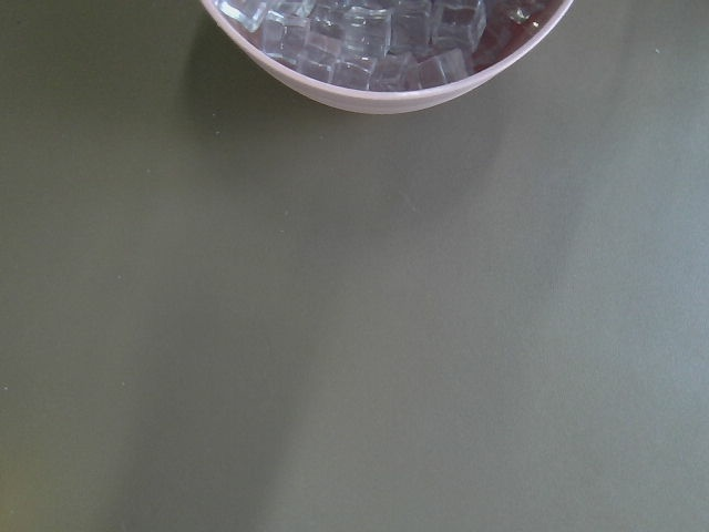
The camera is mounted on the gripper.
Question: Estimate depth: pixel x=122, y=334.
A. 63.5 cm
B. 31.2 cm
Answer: B. 31.2 cm

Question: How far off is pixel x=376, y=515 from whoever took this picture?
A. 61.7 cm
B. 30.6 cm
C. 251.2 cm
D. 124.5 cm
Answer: B. 30.6 cm

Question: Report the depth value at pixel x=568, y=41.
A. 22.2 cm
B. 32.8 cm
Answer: B. 32.8 cm

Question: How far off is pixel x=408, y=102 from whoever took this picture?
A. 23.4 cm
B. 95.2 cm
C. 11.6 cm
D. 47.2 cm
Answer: A. 23.4 cm

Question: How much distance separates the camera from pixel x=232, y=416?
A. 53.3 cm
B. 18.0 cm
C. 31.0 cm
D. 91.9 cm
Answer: C. 31.0 cm

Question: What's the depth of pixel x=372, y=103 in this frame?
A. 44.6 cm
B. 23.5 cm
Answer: B. 23.5 cm

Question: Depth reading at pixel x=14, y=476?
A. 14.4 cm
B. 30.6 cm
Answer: B. 30.6 cm

